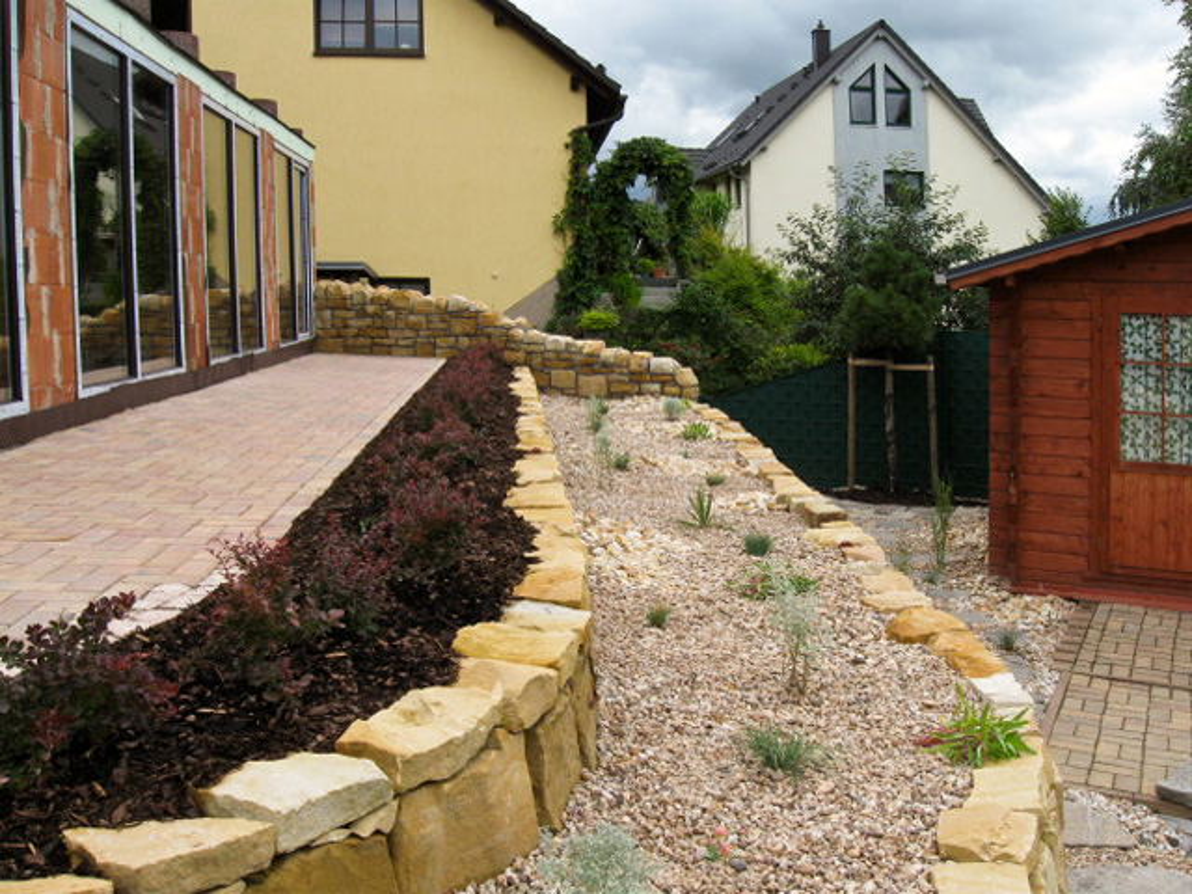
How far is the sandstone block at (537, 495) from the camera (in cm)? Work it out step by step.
Edge pixels: (505, 501), (567, 496)
True size ≈ 28.9 cm
Size in the image = √((567 − 505)² + (501 − 496)²) = 62 px
Focal length ≈ 1290 px
Distance from the camera = focal length × true size ÷ size in the image = 1290 × 28.9 ÷ 62 = 601.3 cm
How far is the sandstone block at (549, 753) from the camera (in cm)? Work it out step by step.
Edge pixels: (565, 695), (551, 829)
True size ≈ 35.8 cm
Size in the image = √((565 − 551)² + (829 − 695)²) = 135 px
Distance from the camera = focal length × true size ÷ size in the image = 1290 × 35.8 ÷ 135 = 342.1 cm
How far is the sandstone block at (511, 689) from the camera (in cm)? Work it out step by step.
Edge pixels: (456, 684), (558, 700)
True size ≈ 26.3 cm
Size in the image = √((558 − 456)² + (700 − 684)²) = 103 px
Distance from the camera = focal length × true size ÷ size in the image = 1290 × 26.3 ÷ 103 = 329.4 cm
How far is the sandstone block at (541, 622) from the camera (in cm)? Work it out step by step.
Edge pixels: (504, 609), (591, 631)
True size ≈ 27.9 cm
Size in the image = √((591 − 504)² + (631 − 609)²) = 90 px
Distance from the camera = focal length × true size ÷ size in the image = 1290 × 27.9 ÷ 90 = 399.9 cm
